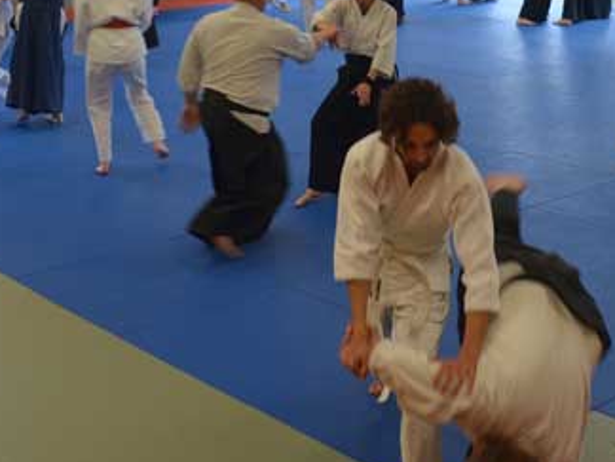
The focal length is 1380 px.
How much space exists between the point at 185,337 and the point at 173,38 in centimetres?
894

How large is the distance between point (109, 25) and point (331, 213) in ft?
6.18

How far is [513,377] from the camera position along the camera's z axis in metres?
3.23

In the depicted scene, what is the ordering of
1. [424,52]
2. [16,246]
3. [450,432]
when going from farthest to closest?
[424,52] → [16,246] → [450,432]

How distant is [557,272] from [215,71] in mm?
3601

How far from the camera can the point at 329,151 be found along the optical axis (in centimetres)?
780

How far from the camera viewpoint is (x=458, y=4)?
1695 cm

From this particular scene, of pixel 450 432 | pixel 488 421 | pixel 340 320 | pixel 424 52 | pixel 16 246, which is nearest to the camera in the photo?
pixel 488 421

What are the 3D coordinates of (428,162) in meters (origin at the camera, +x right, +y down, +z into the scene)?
(0.33, -0.19, 3.78)

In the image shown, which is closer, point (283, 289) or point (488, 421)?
point (488, 421)

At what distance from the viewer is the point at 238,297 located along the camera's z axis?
20.9 feet

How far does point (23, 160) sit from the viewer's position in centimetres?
912

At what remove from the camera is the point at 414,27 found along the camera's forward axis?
1495 centimetres

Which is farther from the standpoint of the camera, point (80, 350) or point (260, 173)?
point (260, 173)

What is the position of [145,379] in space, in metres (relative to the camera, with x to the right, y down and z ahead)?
(-0.63, 0.58, 5.46)

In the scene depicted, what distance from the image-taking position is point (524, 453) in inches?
125

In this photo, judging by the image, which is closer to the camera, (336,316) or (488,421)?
(488,421)

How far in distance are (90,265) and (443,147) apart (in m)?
3.44

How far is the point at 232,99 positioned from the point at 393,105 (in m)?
3.34

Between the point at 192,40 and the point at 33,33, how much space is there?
3.46 metres

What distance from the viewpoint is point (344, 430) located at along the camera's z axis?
16.3 feet

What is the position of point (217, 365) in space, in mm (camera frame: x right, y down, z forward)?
(-359, 540, 5573)

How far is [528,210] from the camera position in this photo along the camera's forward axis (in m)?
7.76
